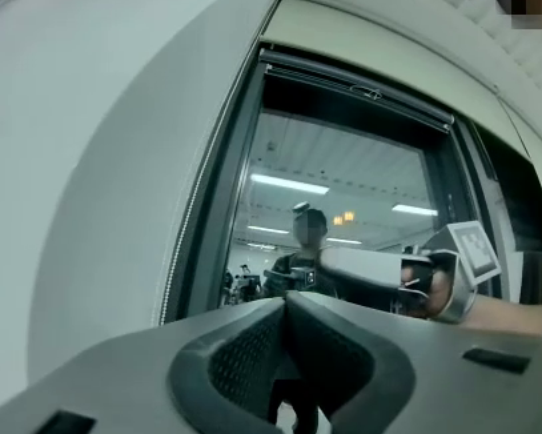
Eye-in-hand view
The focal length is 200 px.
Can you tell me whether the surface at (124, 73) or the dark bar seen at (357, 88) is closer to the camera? surface at (124, 73)
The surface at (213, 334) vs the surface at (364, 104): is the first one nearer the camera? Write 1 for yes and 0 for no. 1
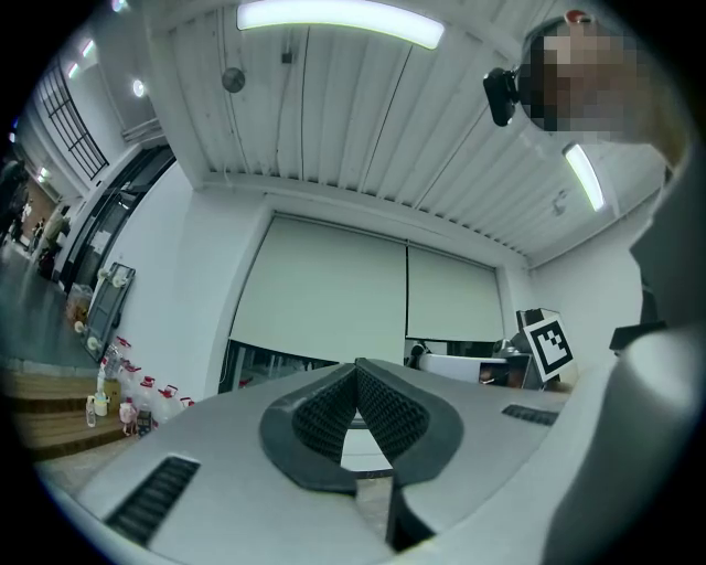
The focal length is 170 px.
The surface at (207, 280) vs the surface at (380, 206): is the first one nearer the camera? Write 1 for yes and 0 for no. 1
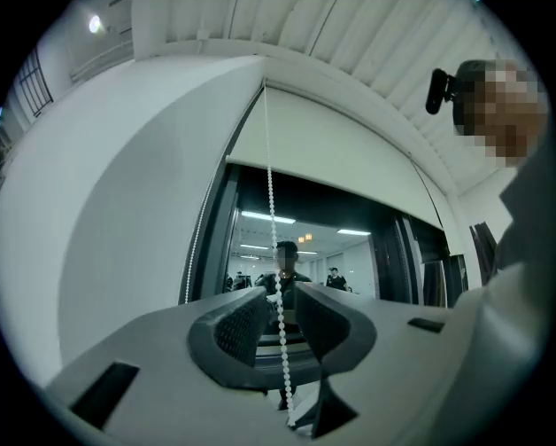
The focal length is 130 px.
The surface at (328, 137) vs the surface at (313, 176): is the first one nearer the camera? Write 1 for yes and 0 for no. 0
